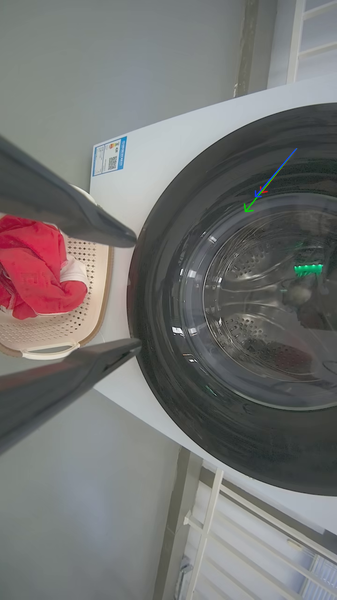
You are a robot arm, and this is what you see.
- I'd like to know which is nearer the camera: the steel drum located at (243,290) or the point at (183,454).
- The steel drum located at (243,290)
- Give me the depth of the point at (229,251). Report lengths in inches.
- 14.1 in
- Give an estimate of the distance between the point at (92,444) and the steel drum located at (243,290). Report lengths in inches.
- 26.9 in
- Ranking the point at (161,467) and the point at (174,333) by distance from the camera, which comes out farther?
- The point at (161,467)
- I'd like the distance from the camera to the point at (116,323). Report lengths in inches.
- 18.9 in
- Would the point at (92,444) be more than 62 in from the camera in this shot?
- Nope
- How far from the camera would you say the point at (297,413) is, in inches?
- 10.9 in
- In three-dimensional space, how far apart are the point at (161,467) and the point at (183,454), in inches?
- 6.5 in
